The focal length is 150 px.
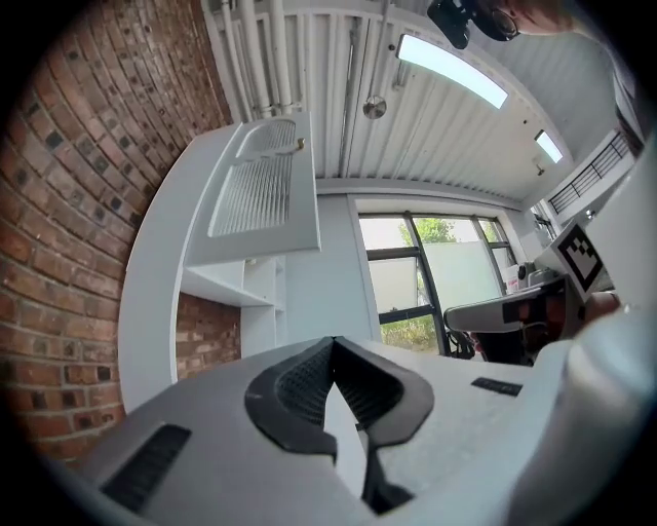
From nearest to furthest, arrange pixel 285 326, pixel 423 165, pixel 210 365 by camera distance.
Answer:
pixel 210 365, pixel 285 326, pixel 423 165

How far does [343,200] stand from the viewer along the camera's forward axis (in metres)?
2.065

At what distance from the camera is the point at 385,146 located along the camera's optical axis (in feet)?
5.359

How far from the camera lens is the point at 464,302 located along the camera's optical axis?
189.1cm

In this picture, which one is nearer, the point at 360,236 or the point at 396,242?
the point at 360,236

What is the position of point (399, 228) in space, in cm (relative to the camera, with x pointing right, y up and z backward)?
(111.3, 51.1, -233.0)

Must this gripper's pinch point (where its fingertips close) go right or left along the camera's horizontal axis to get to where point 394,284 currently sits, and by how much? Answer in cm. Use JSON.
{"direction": "right", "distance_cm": 88.7}

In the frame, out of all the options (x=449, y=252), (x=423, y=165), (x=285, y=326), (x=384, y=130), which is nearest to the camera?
(x=285, y=326)

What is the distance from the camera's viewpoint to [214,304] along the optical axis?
0.726 m

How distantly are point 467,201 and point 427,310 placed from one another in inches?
88.04

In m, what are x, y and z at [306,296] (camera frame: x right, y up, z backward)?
(-0.240, -0.363, -1.533)

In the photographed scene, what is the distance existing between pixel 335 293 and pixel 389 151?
1.902 m

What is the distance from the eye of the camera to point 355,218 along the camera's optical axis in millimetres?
1956

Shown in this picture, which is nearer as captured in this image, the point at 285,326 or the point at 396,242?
the point at 285,326

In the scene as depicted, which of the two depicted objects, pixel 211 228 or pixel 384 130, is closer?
pixel 211 228

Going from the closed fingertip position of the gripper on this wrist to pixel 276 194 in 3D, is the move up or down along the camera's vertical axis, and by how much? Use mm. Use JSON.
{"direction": "up", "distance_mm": 197}

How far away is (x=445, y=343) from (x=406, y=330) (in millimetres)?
608

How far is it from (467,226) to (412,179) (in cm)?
159.4

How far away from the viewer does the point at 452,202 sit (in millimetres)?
2190

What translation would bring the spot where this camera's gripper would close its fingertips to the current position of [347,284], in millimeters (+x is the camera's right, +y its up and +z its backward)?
(175, -196, -1505)

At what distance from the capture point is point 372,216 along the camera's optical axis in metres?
2.355

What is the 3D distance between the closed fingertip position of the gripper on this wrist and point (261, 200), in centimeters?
31.8

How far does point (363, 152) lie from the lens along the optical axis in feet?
5.664

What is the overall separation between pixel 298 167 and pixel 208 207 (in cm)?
24.1

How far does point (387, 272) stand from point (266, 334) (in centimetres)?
174.7

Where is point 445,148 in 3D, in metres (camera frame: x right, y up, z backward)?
(1.583, 1.549, -1.565)

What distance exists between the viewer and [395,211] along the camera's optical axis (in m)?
2.354
